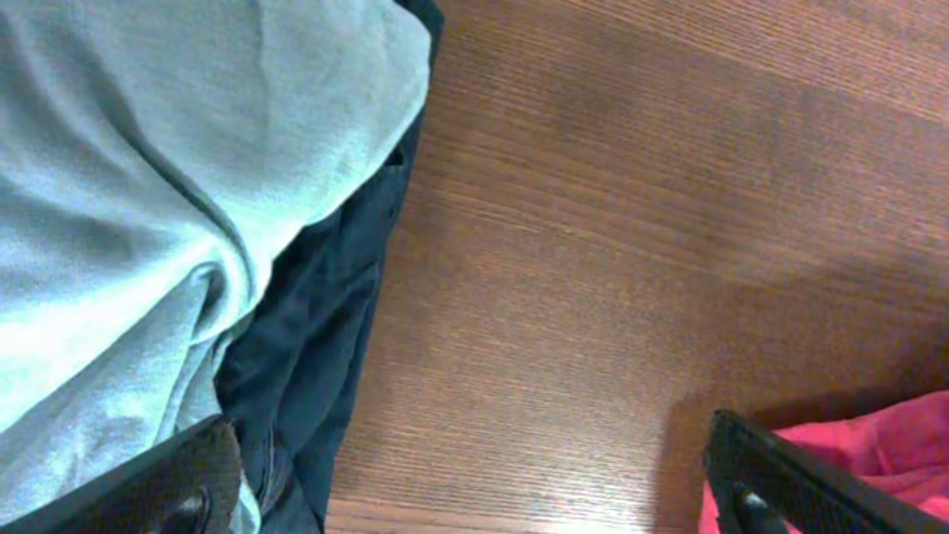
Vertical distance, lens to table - 22.2 cm
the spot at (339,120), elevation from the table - 7.9 cm
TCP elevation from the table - 13.1 cm
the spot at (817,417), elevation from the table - 0.0 cm
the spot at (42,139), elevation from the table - 9.5 cm
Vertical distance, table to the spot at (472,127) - 0.0 cm
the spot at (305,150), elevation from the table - 8.2 cm
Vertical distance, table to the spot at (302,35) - 8.5 cm
